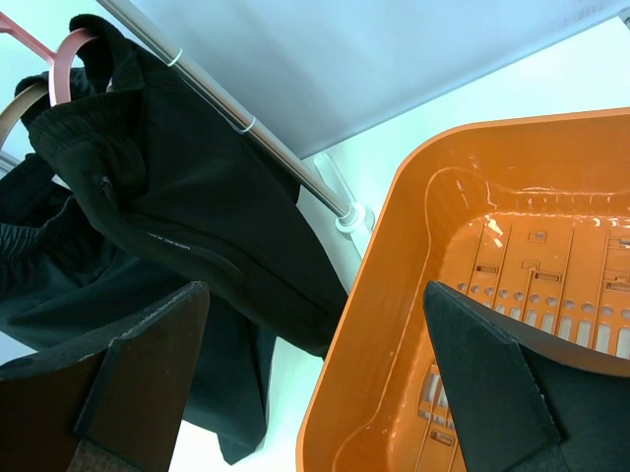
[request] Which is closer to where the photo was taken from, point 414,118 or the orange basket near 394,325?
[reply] orange basket near 394,325
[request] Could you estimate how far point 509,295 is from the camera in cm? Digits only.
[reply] 43.1
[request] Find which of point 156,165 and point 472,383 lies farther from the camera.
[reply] point 156,165
